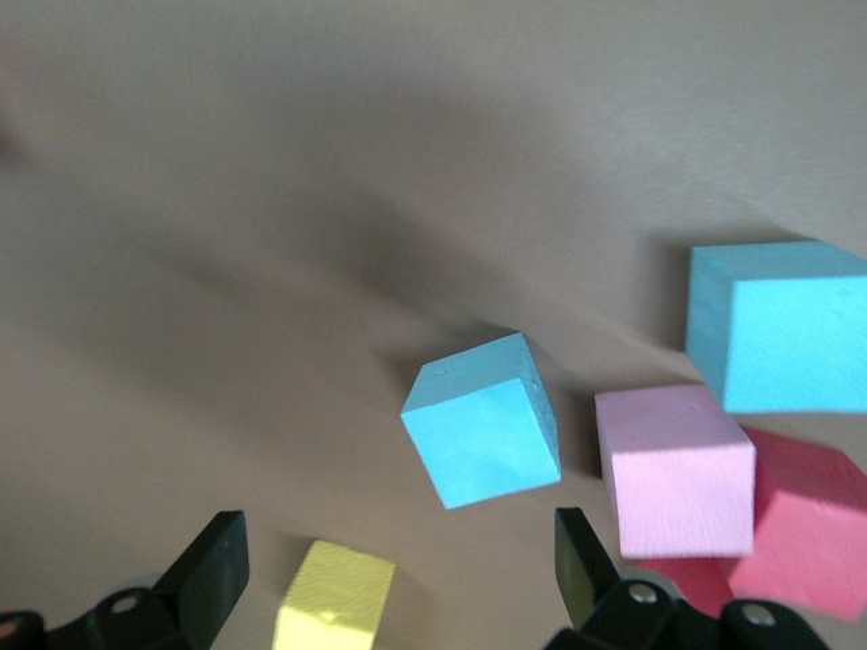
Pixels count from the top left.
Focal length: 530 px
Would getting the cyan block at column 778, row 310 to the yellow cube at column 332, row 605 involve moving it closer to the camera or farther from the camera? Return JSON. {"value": "farther"}
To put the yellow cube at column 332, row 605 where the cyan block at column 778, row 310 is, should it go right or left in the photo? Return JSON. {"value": "right"}
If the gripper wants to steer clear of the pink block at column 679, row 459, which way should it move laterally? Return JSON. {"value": "left"}
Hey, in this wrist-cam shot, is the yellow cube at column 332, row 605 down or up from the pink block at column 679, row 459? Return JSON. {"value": "down"}
